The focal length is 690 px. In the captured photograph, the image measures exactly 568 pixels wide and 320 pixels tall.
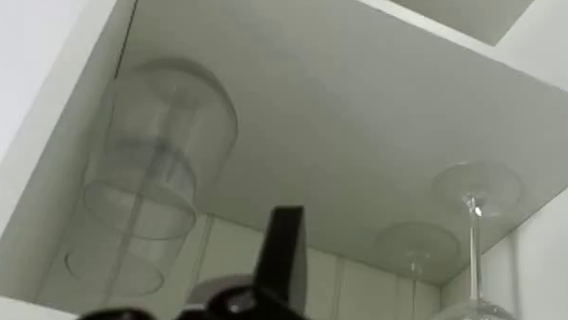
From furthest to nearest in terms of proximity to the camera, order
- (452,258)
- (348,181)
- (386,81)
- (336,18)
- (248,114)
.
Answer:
(452,258) > (348,181) > (248,114) > (386,81) > (336,18)

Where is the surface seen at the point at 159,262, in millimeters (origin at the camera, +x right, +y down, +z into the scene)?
(-87, 73, 506)

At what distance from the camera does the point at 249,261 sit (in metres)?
0.630

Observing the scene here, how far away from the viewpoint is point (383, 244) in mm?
625

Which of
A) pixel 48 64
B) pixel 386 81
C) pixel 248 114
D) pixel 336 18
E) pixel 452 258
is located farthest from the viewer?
pixel 48 64

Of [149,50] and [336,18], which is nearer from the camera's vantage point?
[336,18]

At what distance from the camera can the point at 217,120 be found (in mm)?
465

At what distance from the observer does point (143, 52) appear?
480 mm

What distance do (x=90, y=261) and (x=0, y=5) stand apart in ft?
1.138

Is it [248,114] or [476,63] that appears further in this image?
[248,114]

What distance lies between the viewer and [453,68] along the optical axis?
1.465 feet

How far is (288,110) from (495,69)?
152mm

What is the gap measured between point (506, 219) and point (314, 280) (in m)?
0.184

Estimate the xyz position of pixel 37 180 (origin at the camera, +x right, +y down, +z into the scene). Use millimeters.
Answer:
(-103, 9, 307)

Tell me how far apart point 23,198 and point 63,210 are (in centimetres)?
18.6

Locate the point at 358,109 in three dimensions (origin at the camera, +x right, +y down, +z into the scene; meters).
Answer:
(0.054, -0.036, 0.494)

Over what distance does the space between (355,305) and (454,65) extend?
279mm

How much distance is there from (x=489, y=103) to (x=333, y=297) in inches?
9.99

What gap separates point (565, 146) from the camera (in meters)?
0.489

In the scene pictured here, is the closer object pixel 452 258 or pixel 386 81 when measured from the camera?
pixel 386 81

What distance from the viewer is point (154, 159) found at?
1.436 ft

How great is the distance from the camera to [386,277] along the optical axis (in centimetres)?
66.3

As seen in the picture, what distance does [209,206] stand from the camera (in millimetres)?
629
